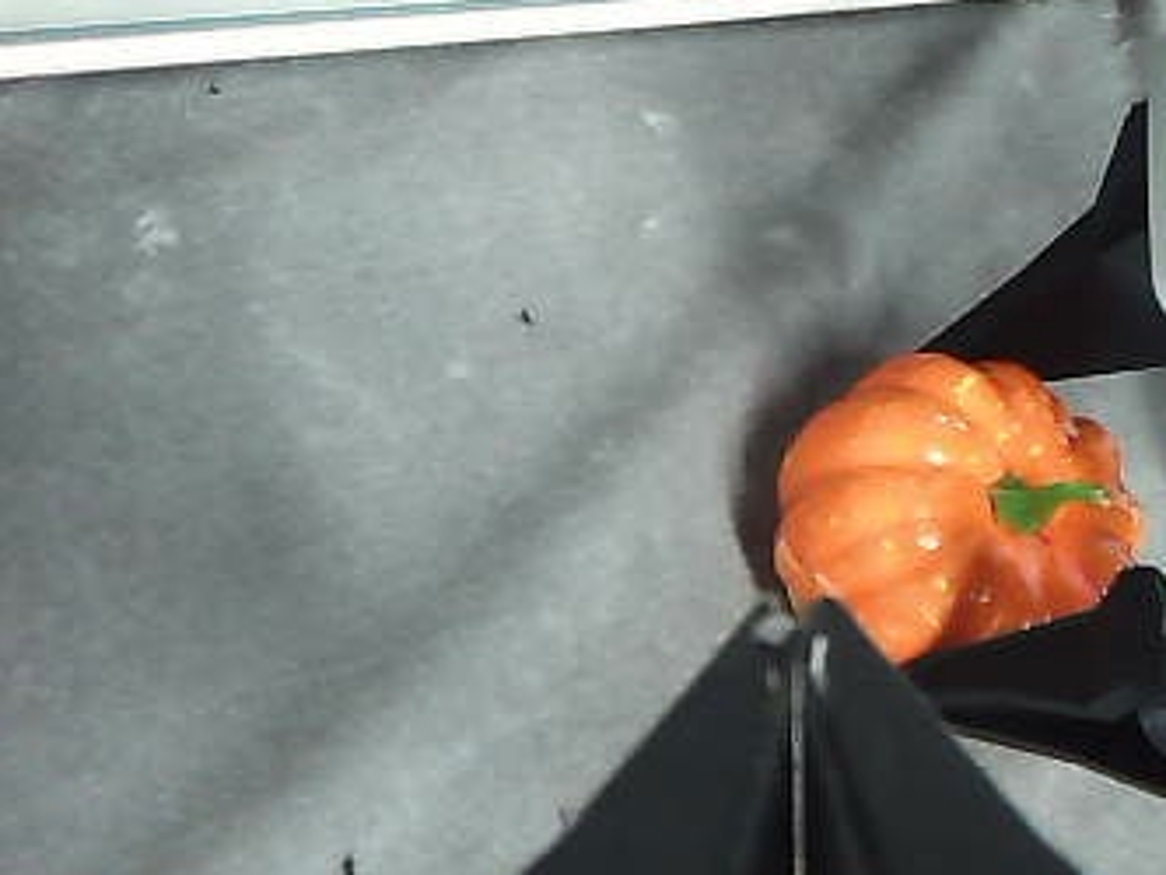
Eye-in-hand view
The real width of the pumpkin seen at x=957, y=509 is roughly 3.1 in.
